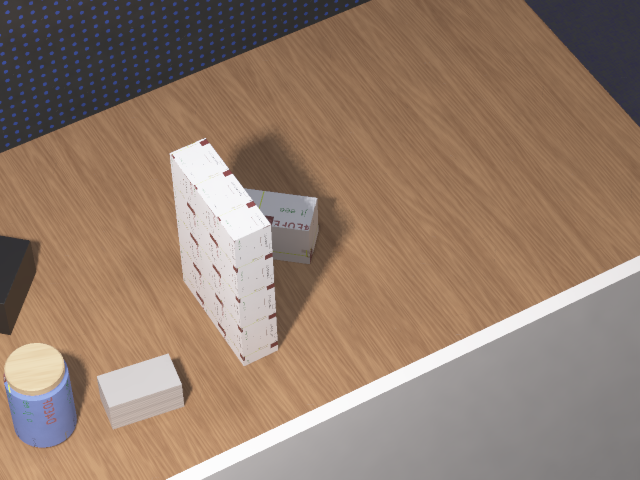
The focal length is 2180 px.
Need depth of the jar near x=39, y=395 from the camera. (Unit: m)

About 2.90m from the camera.

Need depth of the box near x=225, y=251 from the camera. (Unit: m)

Maybe 2.92m.

From the jar near x=39, y=395, how far is the box near x=225, y=251? (Unit: m)

The distance is about 0.31m.

Please give distance of the block near x=140, y=391 from the surface at x=15, y=174. (Unit: m)

About 0.50m, straight-line.

Guess how far the block near x=140, y=391 is from the lens. (Unit: m)

It's 2.99m away.

Please tell me the depth of the surface at x=263, y=341 as seen from the camera. (Unit: m)

Roughly 3.06m from the viewpoint.

1.8m: is the surface at x=15, y=174 farther than that from the camera? Return a boolean.

True

